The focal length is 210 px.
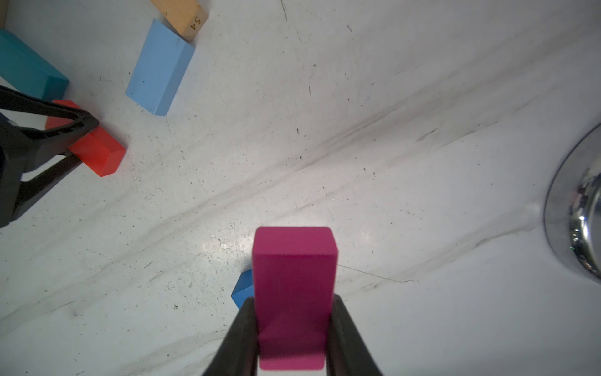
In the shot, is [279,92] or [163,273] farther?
[163,273]

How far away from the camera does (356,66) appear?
0.195 metres

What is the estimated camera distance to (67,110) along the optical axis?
0.178 m

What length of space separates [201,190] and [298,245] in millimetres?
172

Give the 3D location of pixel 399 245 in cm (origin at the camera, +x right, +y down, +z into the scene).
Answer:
(10.9, 5.6, 22.0)

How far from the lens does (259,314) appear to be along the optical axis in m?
0.075

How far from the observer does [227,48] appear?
7.59 inches

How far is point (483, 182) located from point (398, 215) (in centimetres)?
8.8

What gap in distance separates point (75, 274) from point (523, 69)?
1.604 ft

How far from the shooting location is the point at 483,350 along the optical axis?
23.6cm

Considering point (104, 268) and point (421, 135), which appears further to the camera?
point (104, 268)

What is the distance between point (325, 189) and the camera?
8.35 inches

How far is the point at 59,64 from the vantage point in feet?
0.645

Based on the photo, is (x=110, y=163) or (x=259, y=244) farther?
(x=110, y=163)

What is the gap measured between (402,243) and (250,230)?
158 mm

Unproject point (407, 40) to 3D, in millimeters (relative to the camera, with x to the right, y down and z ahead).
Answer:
(102, -125, 192)

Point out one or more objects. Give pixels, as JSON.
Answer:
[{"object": "magenta block", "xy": [294, 286]}]

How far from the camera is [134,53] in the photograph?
0.194 metres
